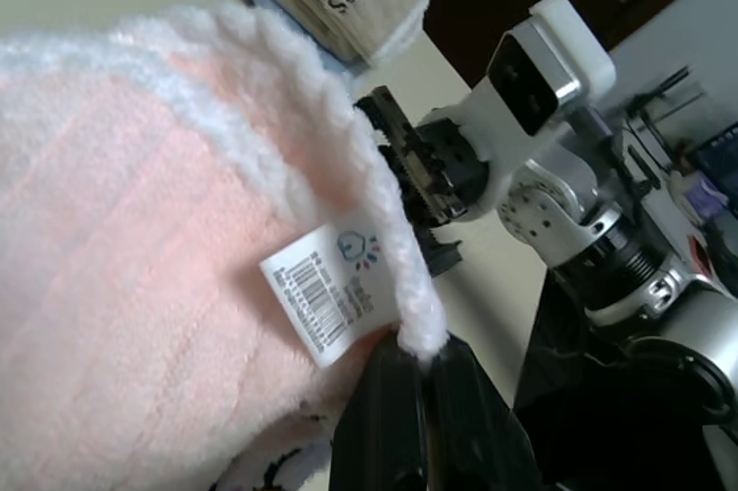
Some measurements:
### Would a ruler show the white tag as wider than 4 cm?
No

